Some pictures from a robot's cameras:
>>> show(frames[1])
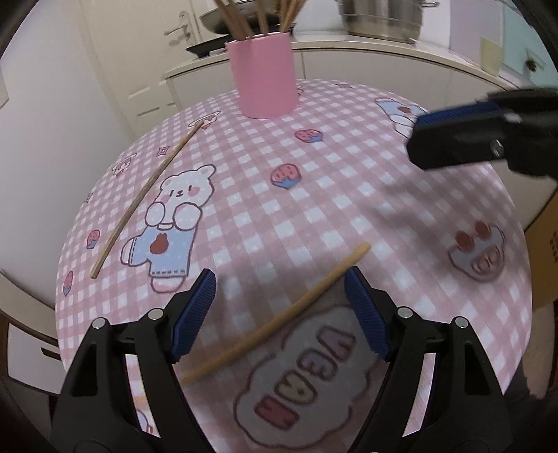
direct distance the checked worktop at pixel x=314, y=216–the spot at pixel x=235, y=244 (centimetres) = 6
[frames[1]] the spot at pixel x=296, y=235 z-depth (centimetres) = 15
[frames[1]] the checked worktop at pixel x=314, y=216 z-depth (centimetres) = 15
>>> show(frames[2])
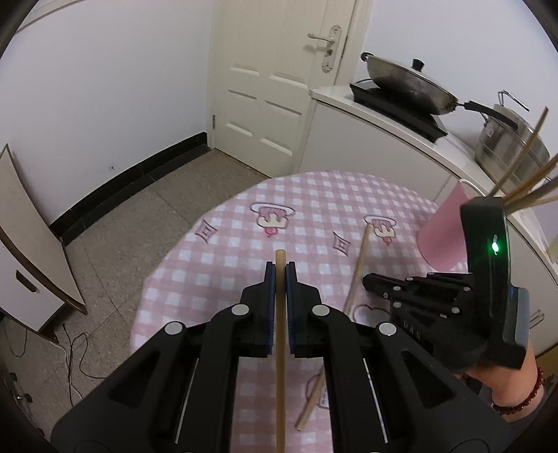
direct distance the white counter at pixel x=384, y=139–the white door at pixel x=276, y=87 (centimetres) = 84
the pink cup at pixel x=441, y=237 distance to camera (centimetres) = 22
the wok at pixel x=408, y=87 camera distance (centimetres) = 42
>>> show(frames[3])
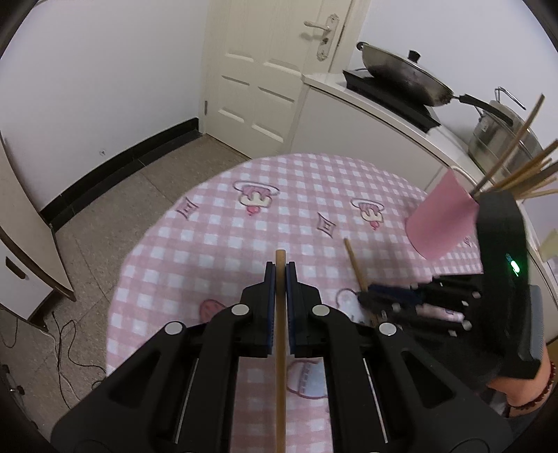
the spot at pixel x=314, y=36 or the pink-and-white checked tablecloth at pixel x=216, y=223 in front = pink-and-white checked tablecloth at pixel x=216, y=223
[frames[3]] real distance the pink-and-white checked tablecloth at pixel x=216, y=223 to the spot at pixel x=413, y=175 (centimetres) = 46
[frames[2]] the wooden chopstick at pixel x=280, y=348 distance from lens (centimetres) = 11
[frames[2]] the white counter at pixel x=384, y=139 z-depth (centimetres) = 44
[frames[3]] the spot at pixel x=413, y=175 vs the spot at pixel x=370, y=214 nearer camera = spot at pixel x=370, y=214
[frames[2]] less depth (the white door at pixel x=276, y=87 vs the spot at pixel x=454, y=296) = spot at pixel x=454, y=296
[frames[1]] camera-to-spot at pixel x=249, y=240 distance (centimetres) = 15
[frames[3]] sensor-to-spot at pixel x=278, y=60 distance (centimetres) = 91
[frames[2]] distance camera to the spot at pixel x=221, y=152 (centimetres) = 159
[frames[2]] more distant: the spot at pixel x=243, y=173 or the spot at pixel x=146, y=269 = spot at pixel x=243, y=173
